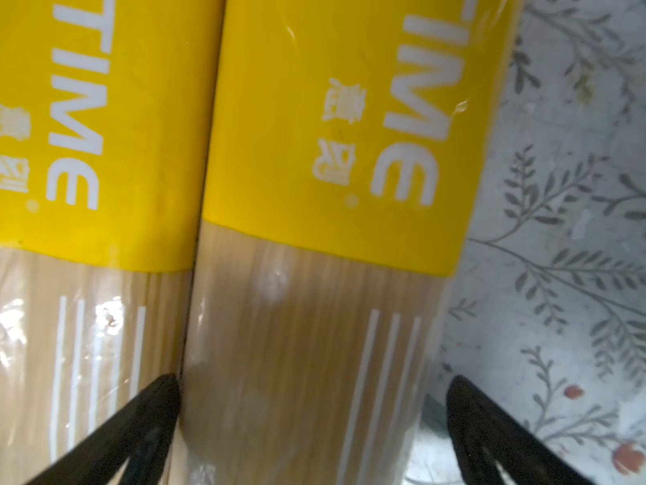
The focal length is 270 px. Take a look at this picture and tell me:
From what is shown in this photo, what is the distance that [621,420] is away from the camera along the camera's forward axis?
0.10 m

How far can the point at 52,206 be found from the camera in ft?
0.24

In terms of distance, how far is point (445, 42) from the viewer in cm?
6.1

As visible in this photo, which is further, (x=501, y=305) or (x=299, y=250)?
(x=501, y=305)

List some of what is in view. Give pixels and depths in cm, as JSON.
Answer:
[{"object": "neighbour", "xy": [65, 125], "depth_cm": 7.2}]

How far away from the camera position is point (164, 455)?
0.277 ft

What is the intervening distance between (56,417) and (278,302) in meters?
0.09

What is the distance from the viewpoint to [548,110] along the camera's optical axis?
0.09 m

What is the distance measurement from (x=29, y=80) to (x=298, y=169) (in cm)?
7.8

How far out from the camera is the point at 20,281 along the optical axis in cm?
7.8

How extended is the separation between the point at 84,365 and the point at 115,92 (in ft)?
0.26

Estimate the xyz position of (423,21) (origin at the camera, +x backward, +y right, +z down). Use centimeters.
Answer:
(-6.0, 2.2, -4.6)

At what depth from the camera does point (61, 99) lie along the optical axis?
0.07 m

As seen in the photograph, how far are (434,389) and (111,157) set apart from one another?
130 mm

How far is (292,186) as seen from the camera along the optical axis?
0.216 feet

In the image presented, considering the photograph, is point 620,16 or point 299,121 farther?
point 620,16

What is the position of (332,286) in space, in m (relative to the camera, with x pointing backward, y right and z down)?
(-0.068, 0.002, 0.010)
